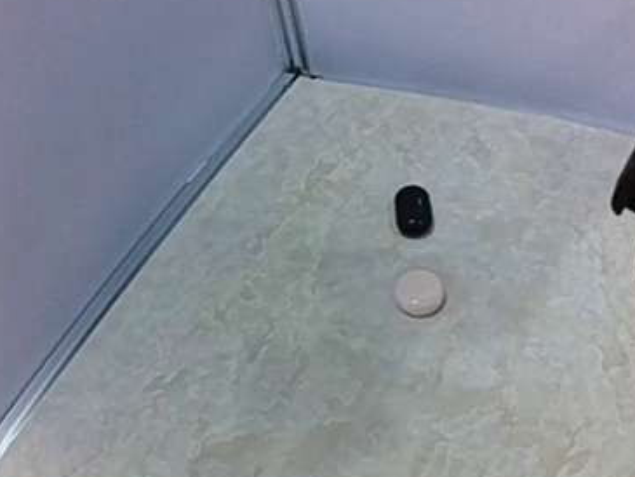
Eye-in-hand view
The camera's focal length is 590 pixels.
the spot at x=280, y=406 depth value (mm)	521
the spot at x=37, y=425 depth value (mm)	540
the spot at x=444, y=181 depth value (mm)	682
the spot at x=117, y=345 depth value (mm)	595
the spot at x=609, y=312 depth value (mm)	527
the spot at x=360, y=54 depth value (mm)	888
